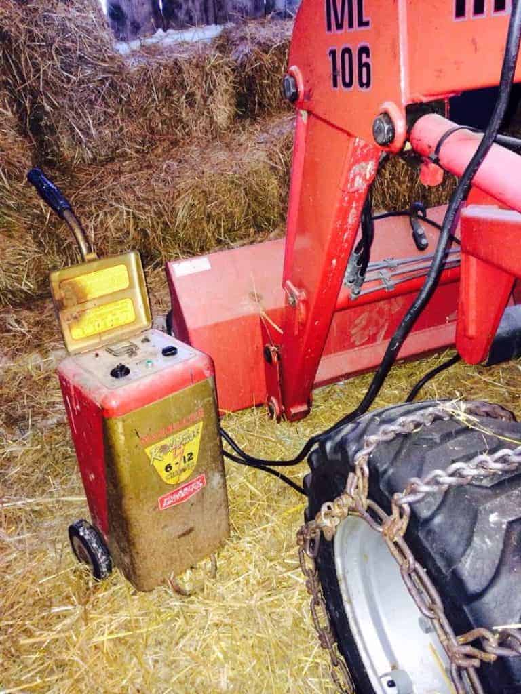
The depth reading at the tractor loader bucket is 3.51 meters.
